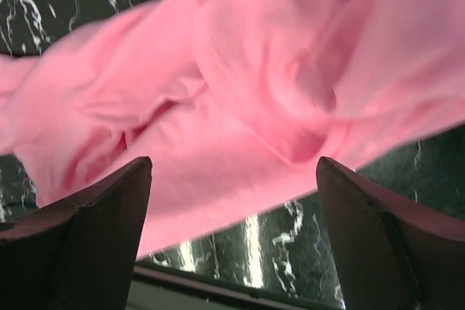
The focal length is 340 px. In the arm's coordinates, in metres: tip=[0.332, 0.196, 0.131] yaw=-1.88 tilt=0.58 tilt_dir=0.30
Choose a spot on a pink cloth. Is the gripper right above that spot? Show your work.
Pink cloth: pixel (242, 75)
Going straight down, the gripper lands at: (282, 99)
Gap right in the image ~ -0.030 m
Gap up in the image ~ 0.014 m
Image right, in the arm's axes = (cos(yaw), sin(yaw)) = (cos(-1.88), sin(-1.88)) = (-0.304, -0.953)
Image up, in the arm's axes = (-sin(yaw), cos(yaw)) = (0.953, -0.304)
Move = gap right * image right + gap up * image up = -0.030 * (-0.304, -0.953) + 0.014 * (0.953, -0.304) = (0.022, 0.024) m
New position = tip + move = (0.332, 0.196) + (0.022, 0.024) = (0.354, 0.220) m
Distance to move = sqrt(0.022**2 + 0.024**2) = 0.033 m
Lined up (within 0.02 m)? 0.033 >= 0.02, so no
